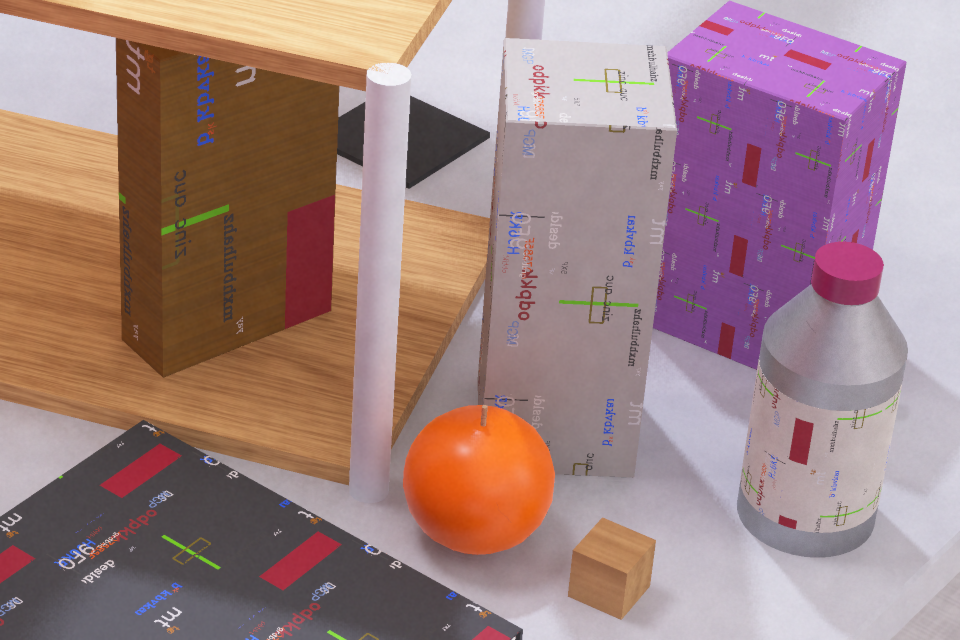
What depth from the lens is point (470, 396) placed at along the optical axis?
1297 mm

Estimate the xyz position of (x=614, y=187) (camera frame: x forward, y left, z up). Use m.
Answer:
(1.157, -0.059, 0.058)

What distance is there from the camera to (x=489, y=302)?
121.7 centimetres

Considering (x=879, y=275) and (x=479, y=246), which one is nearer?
(x=879, y=275)

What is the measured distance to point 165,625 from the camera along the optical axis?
1124mm

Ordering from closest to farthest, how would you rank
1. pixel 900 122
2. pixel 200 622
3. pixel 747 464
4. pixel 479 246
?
pixel 200 622 → pixel 747 464 → pixel 479 246 → pixel 900 122

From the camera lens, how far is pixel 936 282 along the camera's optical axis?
1.402m

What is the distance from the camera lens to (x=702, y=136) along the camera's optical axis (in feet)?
4.188

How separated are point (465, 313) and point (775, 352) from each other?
0.748 ft

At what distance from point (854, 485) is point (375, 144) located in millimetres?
271

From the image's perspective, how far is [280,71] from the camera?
1119 mm

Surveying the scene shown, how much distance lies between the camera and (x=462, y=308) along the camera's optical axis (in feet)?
4.404

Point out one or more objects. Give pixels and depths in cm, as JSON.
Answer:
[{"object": "bottle", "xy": [823, 410], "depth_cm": 116.6}]

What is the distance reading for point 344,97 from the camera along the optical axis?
151.7 centimetres

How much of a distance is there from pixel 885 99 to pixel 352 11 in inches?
10.98

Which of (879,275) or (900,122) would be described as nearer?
(879,275)

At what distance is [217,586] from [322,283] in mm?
217

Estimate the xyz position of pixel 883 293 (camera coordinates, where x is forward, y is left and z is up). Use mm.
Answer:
(1391, -211, 14)
